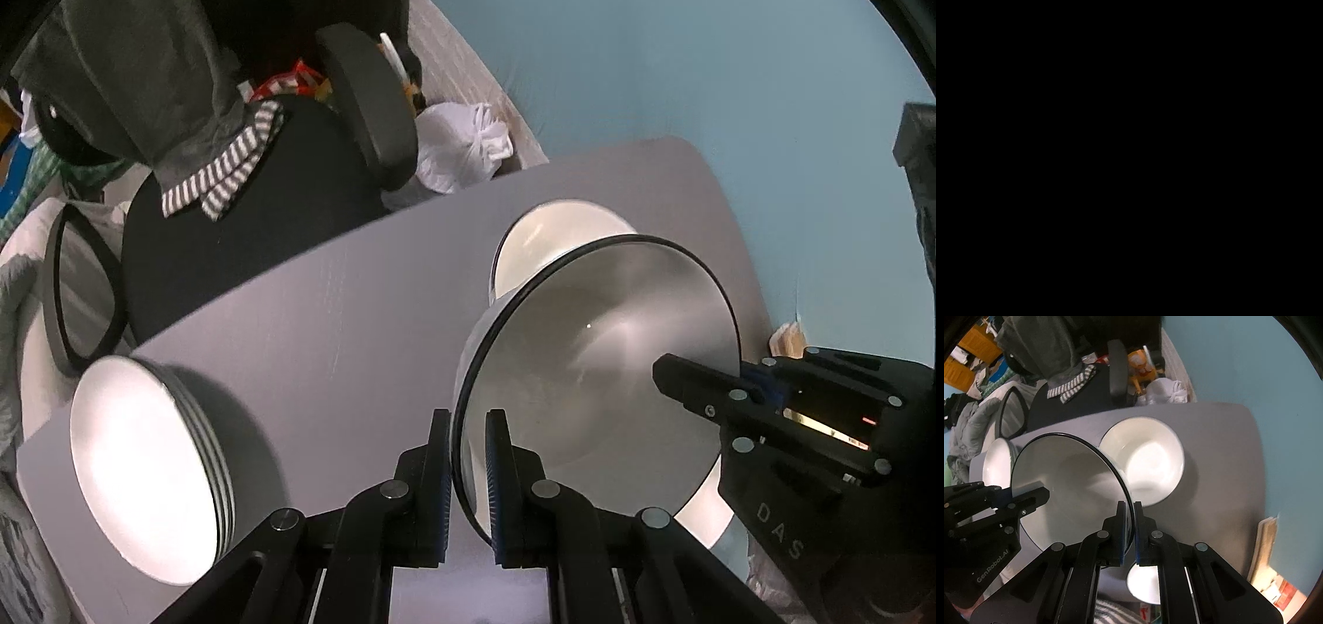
What's farther from the viewpoint: the white bowl at 1145,458 or the point at 1099,358? Reply in plain English.
The point at 1099,358, it's more distant.
What's farther from the viewpoint: the point at 1209,541 or the point at 1107,538? Reply in plain English.
The point at 1209,541, it's more distant.
What's farther from the viewpoint: the point at 1224,388 or the point at 1197,378? Reply in plain English.
The point at 1197,378, it's more distant.
What's farther from the viewpoint: the point at 1027,394 or the point at 1210,366? Reply in plain English.
The point at 1027,394, it's more distant.
how far is it the point at 1027,394 to the white bowl at 1145,458
Reply in plain English.
My estimate is 1.214m.
Report the point-to-point distance between the point at 1209,541 and the point at 1197,378. Reply in plain English.
roughly 0.506m
